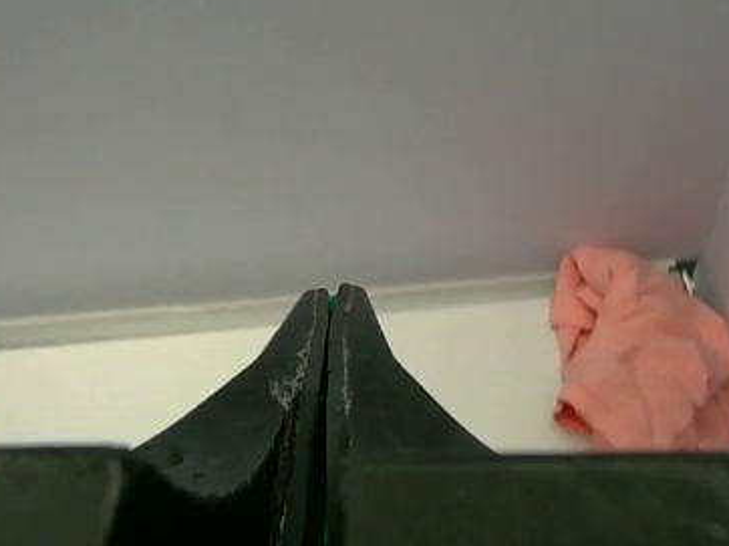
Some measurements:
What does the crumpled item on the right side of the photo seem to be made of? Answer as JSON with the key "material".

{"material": "fabric"}

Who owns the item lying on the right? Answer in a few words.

Can't tell from the photo.

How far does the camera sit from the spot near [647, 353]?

Approximately 71.7 centimeters.

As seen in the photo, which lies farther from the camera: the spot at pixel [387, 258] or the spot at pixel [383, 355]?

The spot at pixel [387, 258].

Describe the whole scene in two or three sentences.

A dark, scuffed gripper with its tapered fingers closed together points toward a pale, whitish surface. A crumpled salmon-pink cloth lies on the right, and a plain grey wall or panel fills the upper part of the view.

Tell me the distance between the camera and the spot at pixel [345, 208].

Approximately 75.9 centimeters.

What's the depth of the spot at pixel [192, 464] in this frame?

Approximately 7.4 centimeters.

